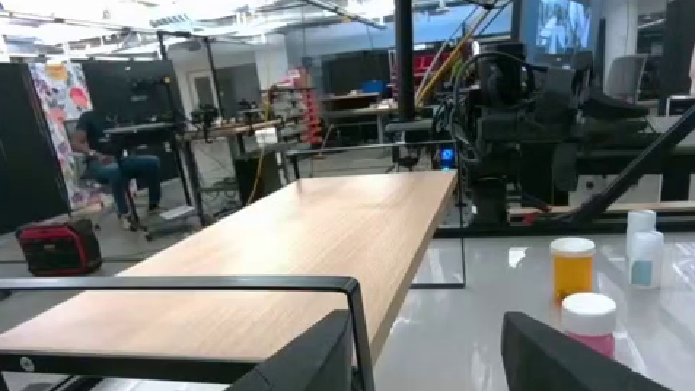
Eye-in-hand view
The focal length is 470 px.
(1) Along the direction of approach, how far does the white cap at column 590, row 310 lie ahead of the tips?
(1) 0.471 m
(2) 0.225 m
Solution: (2) 0.225 m
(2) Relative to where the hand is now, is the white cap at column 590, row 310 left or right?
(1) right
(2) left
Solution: (1) right
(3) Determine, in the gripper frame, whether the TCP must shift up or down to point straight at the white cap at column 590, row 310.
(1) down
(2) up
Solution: (1) down
